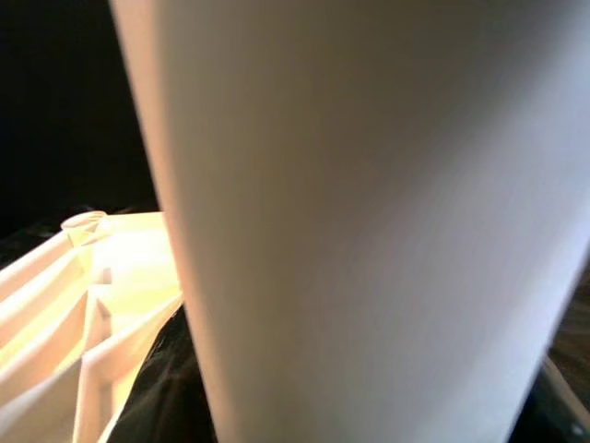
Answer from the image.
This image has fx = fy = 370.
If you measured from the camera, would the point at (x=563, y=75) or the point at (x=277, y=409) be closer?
the point at (x=563, y=75)
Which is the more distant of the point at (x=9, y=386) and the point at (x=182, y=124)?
the point at (x=9, y=386)
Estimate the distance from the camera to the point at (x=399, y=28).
4.2cm
